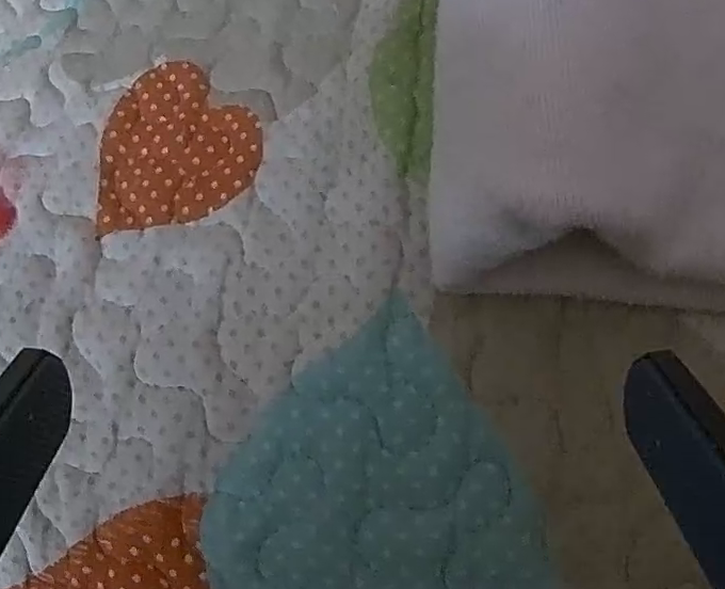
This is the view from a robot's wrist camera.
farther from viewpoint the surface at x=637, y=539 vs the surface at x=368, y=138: the surface at x=368, y=138
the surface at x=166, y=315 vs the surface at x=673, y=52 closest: the surface at x=673, y=52
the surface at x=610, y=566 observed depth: 5 inches
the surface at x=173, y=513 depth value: 6 inches
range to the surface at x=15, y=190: 7 inches
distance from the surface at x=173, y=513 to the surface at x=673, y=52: 6 inches
